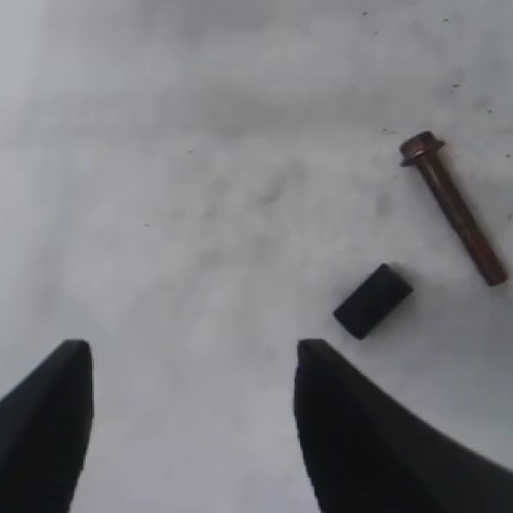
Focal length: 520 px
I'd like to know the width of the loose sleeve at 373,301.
1.7 cm.
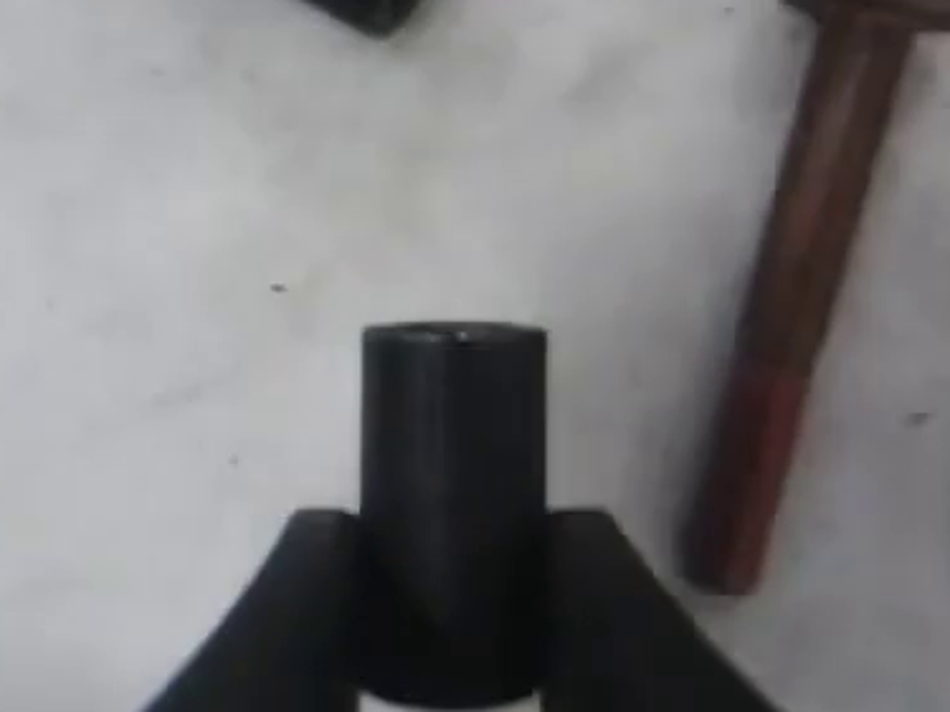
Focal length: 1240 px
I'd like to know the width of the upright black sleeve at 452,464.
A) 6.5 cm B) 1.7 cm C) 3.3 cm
B
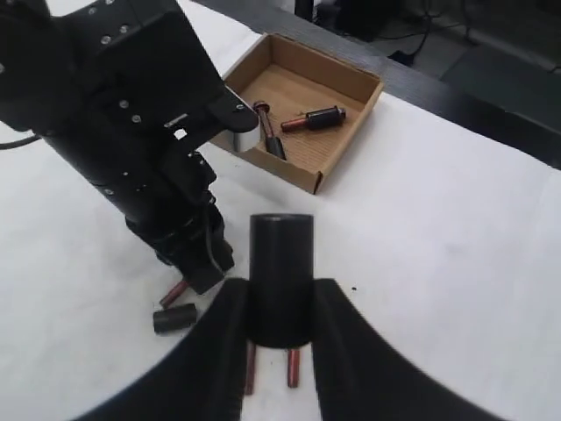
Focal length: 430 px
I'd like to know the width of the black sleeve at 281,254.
1.7 cm.
